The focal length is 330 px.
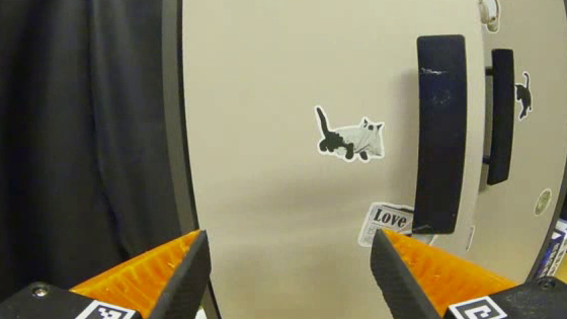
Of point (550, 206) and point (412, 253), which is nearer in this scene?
point (412, 253)

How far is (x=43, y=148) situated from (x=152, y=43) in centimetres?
40.2

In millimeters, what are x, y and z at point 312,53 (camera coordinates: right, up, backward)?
(22, 88, -225)

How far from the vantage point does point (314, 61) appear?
227 millimetres

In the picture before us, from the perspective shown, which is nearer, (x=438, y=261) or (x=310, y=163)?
(x=438, y=261)

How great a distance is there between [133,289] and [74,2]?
86.5 centimetres

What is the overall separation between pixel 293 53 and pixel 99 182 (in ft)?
2.52

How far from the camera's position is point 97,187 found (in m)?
0.77

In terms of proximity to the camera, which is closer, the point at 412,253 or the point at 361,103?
the point at 412,253

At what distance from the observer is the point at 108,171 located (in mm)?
790

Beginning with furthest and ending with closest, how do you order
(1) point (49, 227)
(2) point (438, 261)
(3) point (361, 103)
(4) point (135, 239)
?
(4) point (135, 239)
(1) point (49, 227)
(3) point (361, 103)
(2) point (438, 261)

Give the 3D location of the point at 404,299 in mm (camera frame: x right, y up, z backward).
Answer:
(43, -61, -103)

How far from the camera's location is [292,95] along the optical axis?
0.24m

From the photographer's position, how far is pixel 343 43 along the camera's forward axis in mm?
217

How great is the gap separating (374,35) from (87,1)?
83.1 centimetres

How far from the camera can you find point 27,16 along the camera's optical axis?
48.0cm

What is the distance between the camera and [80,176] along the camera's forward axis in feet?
2.34

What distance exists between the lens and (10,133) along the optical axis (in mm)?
499

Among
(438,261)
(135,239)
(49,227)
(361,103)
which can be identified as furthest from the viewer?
(135,239)

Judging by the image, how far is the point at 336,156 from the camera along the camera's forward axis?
0.24 metres

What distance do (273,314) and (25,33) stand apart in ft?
2.45

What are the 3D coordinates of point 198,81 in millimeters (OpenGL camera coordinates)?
(-71, 71, -253)

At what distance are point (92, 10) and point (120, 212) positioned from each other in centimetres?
63.4
